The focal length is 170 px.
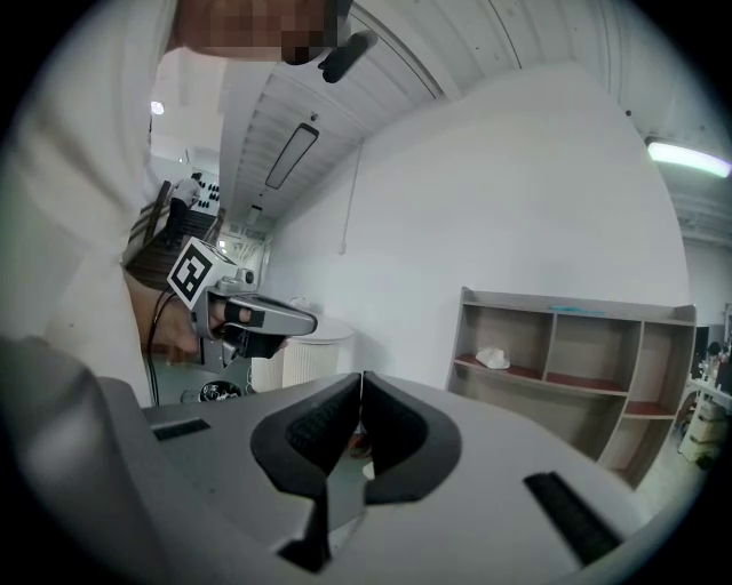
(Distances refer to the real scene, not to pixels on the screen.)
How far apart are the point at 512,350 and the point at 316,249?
1.770 m

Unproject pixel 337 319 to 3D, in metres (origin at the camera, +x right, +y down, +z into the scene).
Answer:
(-0.226, 0.239, 1.315)

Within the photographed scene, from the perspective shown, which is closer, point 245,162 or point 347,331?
point 347,331

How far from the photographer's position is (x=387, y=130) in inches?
45.81

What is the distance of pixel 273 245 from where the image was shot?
3.260m

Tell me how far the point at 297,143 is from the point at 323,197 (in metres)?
0.659

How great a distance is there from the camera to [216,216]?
8.282 ft

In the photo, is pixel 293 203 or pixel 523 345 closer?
pixel 523 345

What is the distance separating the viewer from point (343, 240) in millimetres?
1401

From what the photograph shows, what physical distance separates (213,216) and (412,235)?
12.081ft

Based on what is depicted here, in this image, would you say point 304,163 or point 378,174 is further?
point 304,163

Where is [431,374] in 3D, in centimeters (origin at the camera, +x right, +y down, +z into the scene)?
(31.5, 41.8, 76.3)

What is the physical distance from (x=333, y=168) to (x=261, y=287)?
3.250m

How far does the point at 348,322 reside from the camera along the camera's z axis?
1254 mm

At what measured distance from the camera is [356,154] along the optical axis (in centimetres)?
144.7

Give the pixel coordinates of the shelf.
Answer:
(572,305)

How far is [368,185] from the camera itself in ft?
4.097

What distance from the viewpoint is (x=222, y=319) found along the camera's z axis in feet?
0.593
